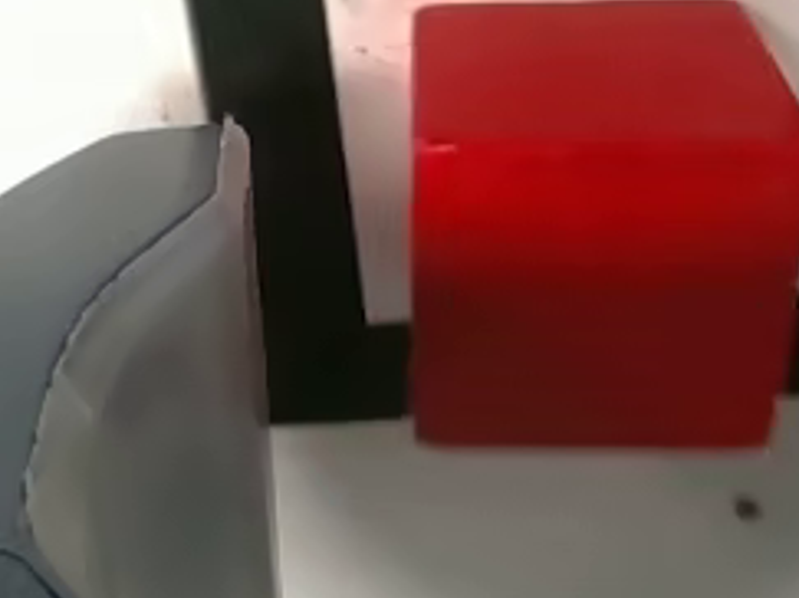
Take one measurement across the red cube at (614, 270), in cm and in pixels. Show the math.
Real span ≈ 5.3 cm
Opposite edges: (614, 4), (614, 445)
Apparent span = 445 - 4 = 441 px
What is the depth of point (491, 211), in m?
0.132
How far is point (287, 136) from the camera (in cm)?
17.5
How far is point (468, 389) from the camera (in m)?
0.143
